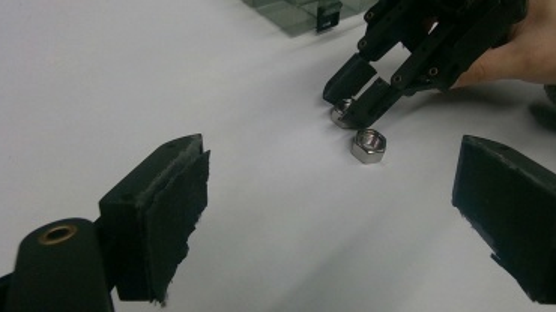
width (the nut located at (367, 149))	0.023m
